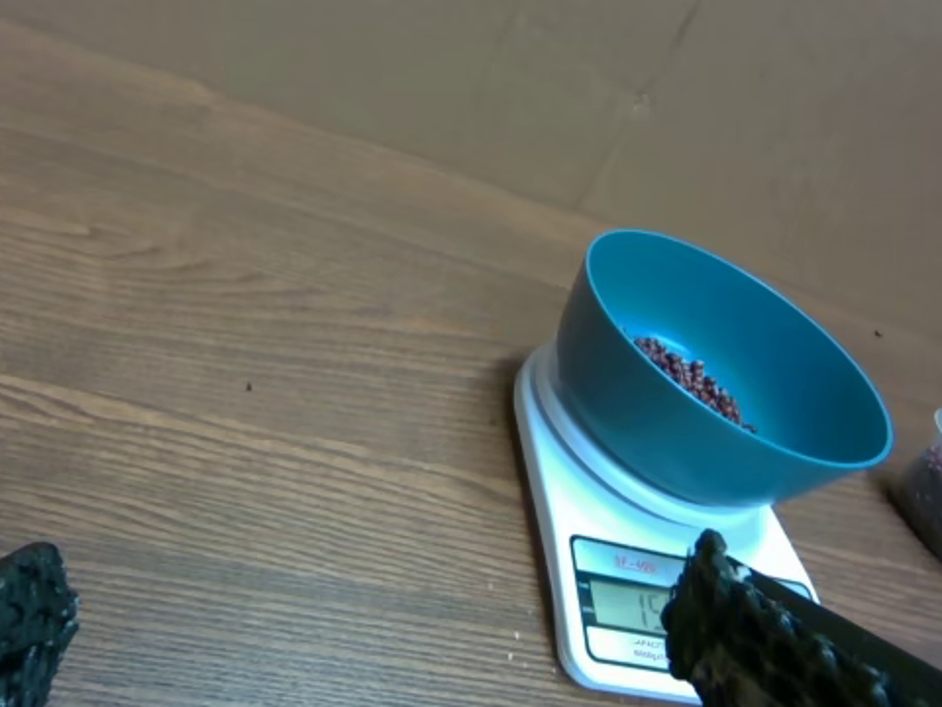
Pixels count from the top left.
**Question:** Based on the wrist camera, what up or down move of the end effector aligns it with the display seen at [628, 605]?
a: up 0.15 m
b: down 0.15 m
**Answer:** b

**Question:** What is the Euclidean distance from the gripper fingertips to the blue bowl seen at [660, 291]?
a: 0.35 m
b: 0.03 m
c: 0.16 m
d: 0.07 m
**Answer:** a

**Question:** right of the claw: the display seen at [628, 605]?
a: Yes
b: No
**Answer:** a

**Question:** In which direction and by how much should the end effector translate sideways to align with the white scale seen at [621, 531]?
a: left 0.11 m
b: right 0.11 m
**Answer:** b

**Question:** Estimate depth: the display seen at [628, 605].
a: 0.07 m
b: 0.28 m
c: 0.14 m
**Answer:** b

**Question:** How far back from the lens is the white scale seen at [621, 531]?
a: 0.07 m
b: 0.03 m
c: 0.15 m
d: 0.31 m
**Answer:** d

